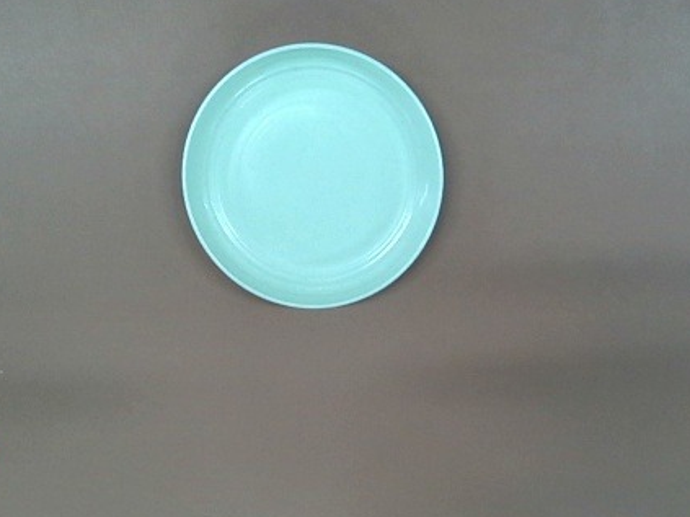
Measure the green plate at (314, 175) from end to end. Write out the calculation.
True span ≈ 20.0 cm
Endpoints: (312, 43), (312, 309)
Span in pixels = 309 − 43 = 266 px
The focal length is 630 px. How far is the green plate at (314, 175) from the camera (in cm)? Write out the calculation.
Depth = focal length × true span / span in pixels = 630 × 20.0 / 266 = 47.4 cm
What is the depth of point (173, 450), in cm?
56.9
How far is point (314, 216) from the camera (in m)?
0.508
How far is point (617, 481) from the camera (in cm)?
58.3
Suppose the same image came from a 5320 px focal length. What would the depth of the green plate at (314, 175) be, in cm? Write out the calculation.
Depth = focal length × true span / span in pixels = 5320 × 20.0 / 266 = 400.0 cm
